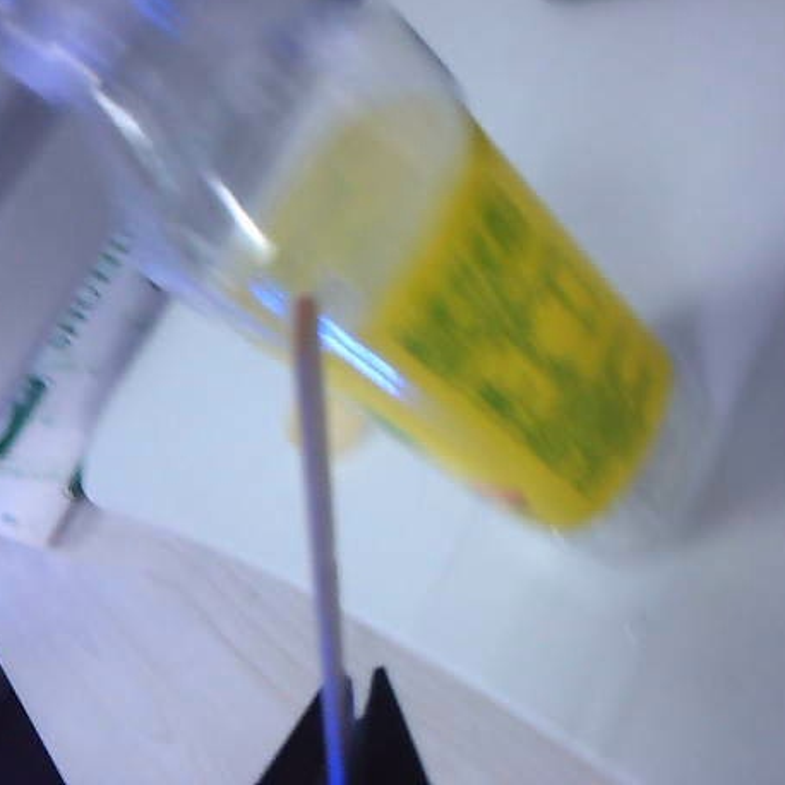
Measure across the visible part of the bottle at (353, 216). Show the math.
Physical span ≈ 5.9 cm
Opposite edges: (230, 319), (472, 118)
Span in the image = √((472 − 230)² + (319 − 118)²) = 315 px
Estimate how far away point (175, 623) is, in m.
0.414
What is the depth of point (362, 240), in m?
0.133
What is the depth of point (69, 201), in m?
0.644
